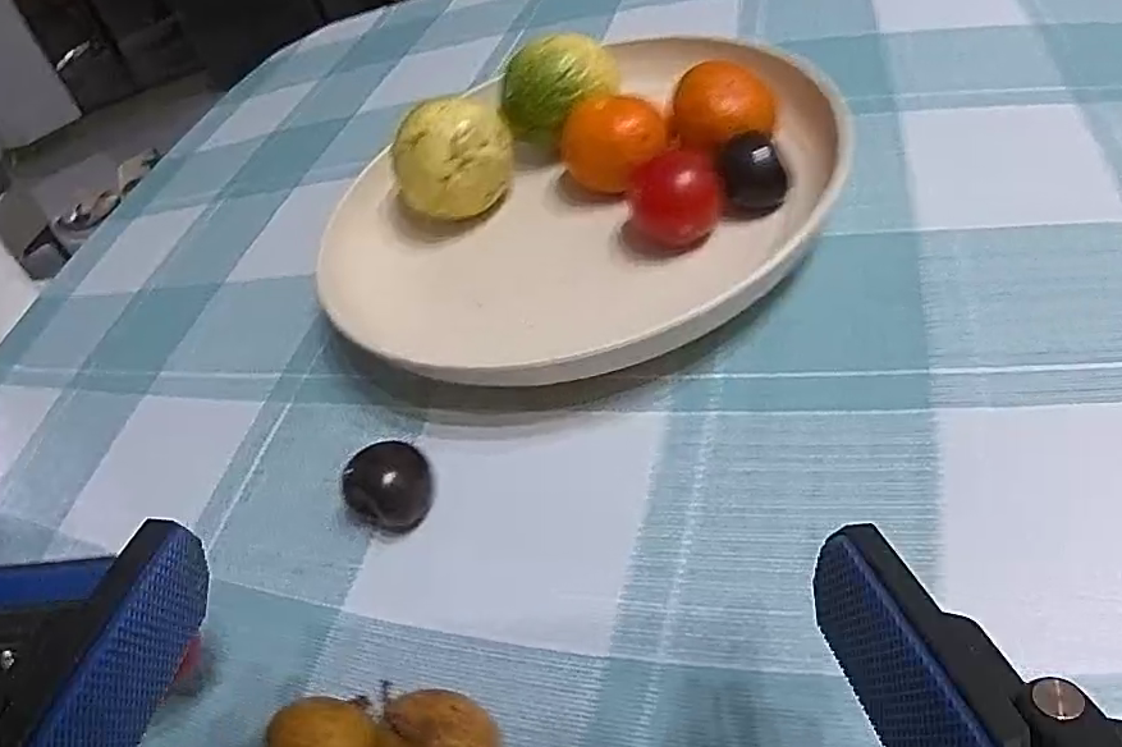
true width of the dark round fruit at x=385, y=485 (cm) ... 2.6
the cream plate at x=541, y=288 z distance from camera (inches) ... 10.8
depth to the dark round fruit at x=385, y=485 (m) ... 0.214
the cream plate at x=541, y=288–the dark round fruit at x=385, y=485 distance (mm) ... 94
